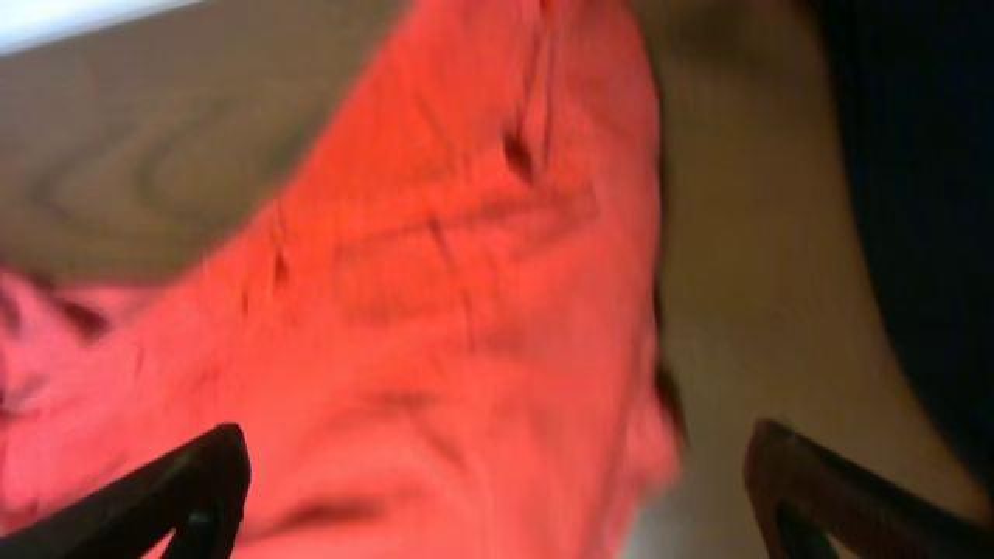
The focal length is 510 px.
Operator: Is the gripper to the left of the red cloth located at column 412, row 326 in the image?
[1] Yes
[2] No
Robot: [2] No
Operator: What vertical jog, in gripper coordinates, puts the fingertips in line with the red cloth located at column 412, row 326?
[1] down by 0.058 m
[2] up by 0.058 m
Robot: [1] down by 0.058 m
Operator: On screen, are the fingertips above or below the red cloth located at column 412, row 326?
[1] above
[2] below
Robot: [2] below
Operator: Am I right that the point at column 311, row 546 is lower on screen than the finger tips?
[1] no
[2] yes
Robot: [2] yes
